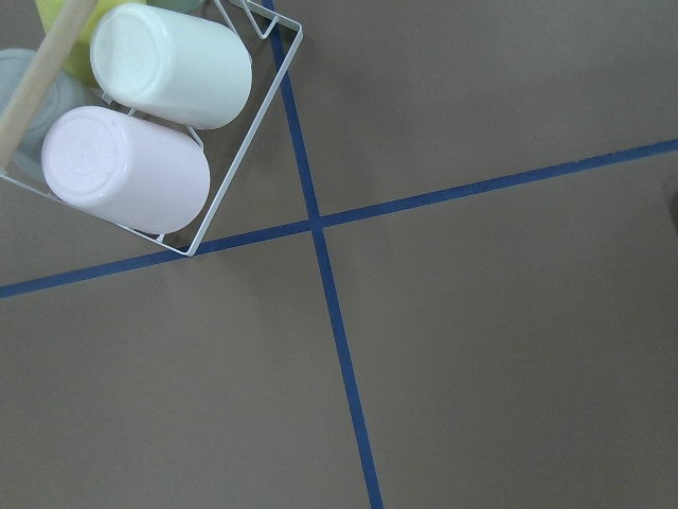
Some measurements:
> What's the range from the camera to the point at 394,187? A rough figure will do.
431 mm.
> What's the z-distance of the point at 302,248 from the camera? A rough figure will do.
427 mm.
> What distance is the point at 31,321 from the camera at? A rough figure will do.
423 mm.
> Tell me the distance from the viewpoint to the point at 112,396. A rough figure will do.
416 mm.
